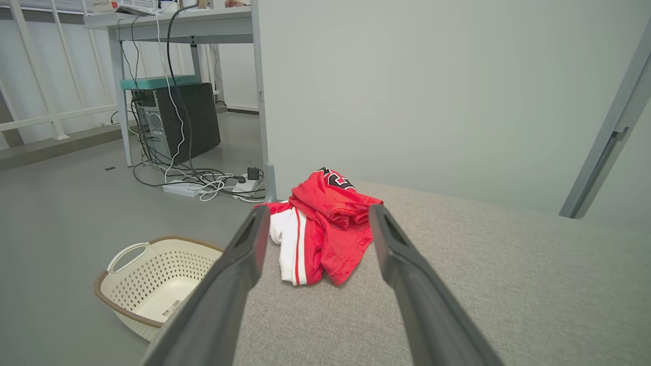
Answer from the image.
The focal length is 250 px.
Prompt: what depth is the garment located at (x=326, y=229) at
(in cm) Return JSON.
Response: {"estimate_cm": 31.3}

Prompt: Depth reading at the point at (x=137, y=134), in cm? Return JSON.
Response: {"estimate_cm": 158.4}

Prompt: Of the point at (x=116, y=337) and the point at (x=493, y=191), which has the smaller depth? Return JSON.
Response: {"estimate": "point at (x=116, y=337)"}

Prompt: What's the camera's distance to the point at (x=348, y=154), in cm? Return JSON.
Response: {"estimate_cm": 87.4}

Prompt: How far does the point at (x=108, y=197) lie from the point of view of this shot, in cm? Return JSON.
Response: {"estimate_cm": 126.3}

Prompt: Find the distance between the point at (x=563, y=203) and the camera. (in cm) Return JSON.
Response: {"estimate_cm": 68.5}

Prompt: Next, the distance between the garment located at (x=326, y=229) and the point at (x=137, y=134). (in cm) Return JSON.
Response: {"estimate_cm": 182.0}

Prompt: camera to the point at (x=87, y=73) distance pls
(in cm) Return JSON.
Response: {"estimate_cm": 189.5}

